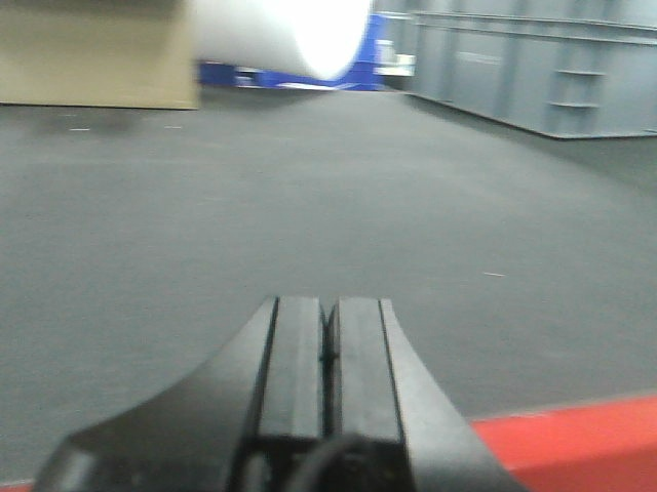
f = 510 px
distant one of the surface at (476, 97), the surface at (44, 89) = The surface at (476, 97).
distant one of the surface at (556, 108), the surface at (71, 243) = The surface at (556, 108).
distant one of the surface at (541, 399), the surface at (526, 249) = The surface at (526, 249).
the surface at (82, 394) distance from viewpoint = 287 mm.
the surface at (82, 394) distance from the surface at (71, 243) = 206 mm.
